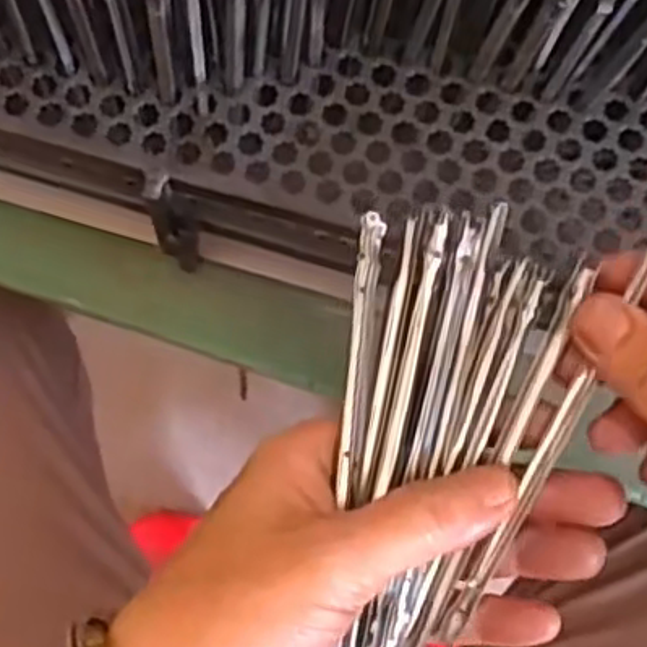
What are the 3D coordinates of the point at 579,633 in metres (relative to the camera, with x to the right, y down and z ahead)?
(0.119, 0.145, 0.451)

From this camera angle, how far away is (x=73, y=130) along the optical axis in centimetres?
30.8

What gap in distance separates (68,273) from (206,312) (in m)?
0.058

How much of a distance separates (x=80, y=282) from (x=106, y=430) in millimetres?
541

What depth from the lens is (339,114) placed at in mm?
314

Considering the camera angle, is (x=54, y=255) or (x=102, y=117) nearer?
(x=102, y=117)

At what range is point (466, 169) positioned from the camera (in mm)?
311

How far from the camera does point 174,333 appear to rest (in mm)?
389

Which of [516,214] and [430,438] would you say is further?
[516,214]

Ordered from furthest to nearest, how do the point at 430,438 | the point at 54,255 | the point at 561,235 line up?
1. the point at 54,255
2. the point at 561,235
3. the point at 430,438

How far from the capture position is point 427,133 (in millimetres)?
313

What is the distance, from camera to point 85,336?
0.875 m

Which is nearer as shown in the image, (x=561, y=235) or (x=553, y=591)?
(x=561, y=235)

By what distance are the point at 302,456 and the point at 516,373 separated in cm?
6.6

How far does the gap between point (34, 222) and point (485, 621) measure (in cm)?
23.3

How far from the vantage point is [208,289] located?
1.267ft

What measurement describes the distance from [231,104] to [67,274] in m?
0.115

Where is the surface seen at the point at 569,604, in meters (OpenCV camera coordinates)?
(0.117, 0.133, 0.459)

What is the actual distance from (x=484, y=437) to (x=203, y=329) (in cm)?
15.1

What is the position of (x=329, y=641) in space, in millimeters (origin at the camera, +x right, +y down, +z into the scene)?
(2, 81, 241)

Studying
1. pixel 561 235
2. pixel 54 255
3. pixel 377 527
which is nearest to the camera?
pixel 377 527

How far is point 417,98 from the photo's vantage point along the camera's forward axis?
31.6cm

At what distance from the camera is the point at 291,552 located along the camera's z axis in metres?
0.240
